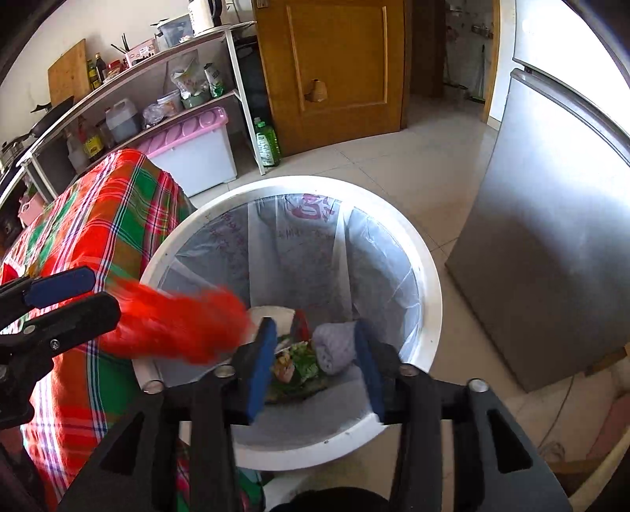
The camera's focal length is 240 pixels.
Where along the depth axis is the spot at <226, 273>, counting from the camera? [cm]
About 26.7 cm
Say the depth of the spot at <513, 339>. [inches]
About 16.5 in
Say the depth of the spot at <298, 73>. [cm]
About 83.6 cm
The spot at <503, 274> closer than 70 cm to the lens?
Yes
